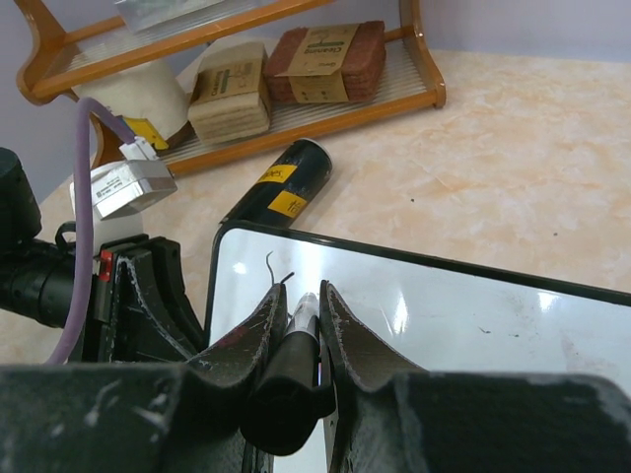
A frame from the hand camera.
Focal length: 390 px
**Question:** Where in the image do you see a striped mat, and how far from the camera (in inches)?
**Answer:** can't see any striped mat

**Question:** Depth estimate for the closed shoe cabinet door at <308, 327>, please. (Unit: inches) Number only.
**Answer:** no closed shoe cabinet door in this image

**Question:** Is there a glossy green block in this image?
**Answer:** no

**Question:** What's the camera depth reading for the whiteboard at <444, 315>? (Unit: inches) Number only.
**Answer:** 7.9

**Question:** What depth would a depth sensor at the camera report for pixel <392, 121>? (Unit: inches) Number only.
**Answer:** 19.7

